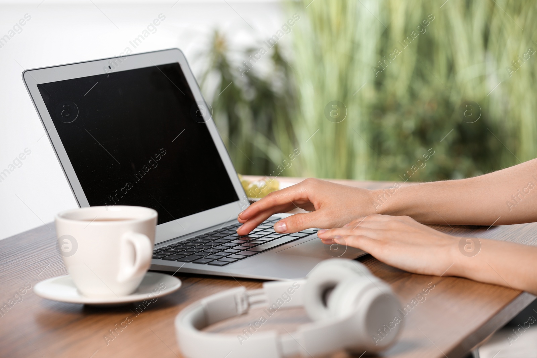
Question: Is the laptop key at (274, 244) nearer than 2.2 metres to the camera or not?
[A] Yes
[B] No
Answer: A

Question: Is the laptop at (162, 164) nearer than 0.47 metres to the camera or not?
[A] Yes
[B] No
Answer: B

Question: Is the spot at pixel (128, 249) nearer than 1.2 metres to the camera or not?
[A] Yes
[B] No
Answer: A

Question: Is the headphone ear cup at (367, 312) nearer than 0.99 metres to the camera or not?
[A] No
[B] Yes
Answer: B

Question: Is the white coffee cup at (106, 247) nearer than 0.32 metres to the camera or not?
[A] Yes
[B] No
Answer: B

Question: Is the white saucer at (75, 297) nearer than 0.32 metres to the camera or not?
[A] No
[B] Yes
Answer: A

